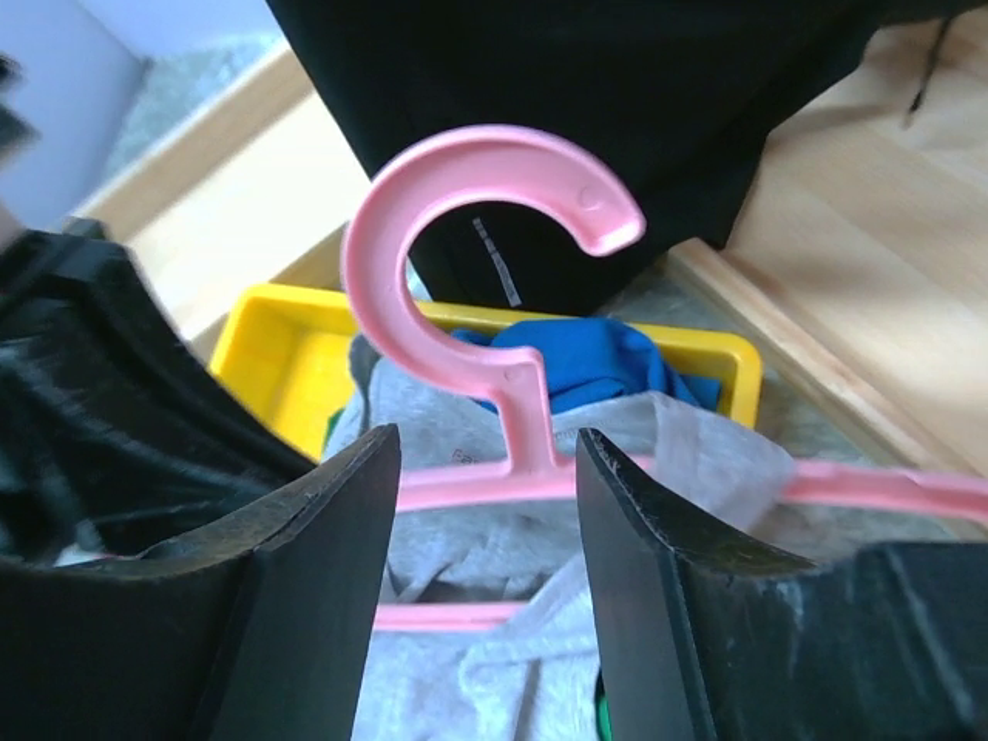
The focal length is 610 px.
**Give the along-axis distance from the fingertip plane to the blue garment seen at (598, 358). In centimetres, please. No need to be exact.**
12 centimetres

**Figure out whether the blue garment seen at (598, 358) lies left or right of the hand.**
right

